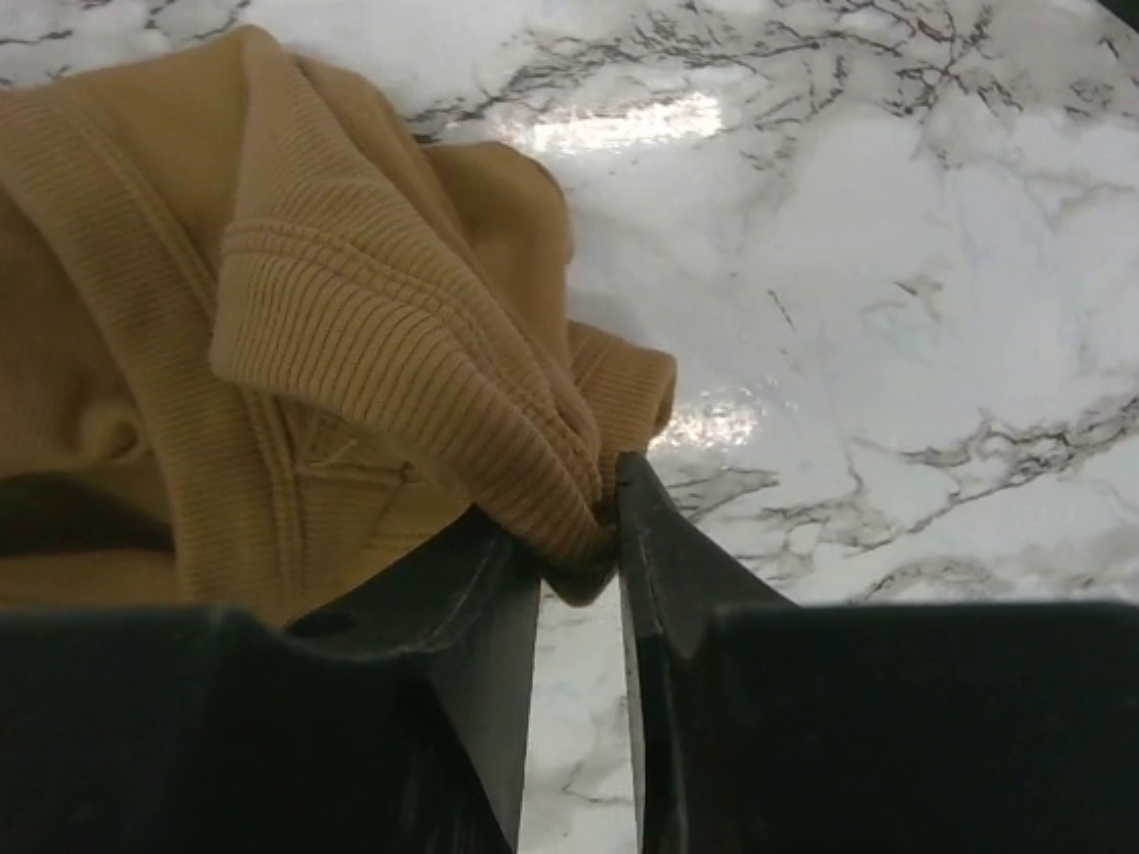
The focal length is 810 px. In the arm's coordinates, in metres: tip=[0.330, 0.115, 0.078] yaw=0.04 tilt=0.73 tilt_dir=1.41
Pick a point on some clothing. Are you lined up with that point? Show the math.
Clothing: at (267, 320)
Where the gripper would land if it went straight down: (579, 473)
Gap right in the picture ≈ -0.050 m
Gap up in the picture ≈ 0.031 m
Picture right, in the arm's axes = (cos(yaw), sin(yaw)) = (cos(0.04), sin(0.04)) = (0.999, 0.040)
Picture up, in the arm's axes = (-sin(yaw), cos(yaw)) = (-0.040, 0.999)
Move = gap right · picture right + gap up · picture up = -0.050 · (0.999, 0.040) + 0.031 · (-0.040, 0.999) = (-0.051, 0.029) m
New position = tip + move = (0.330, 0.115) + (-0.051, 0.029) = (0.279, 0.144) m
Length of the move = √((-0.051)² + 0.029²) = 0.059 m
Lined up (within 0.02 m)? 0.059 ≥ 0.02, so no
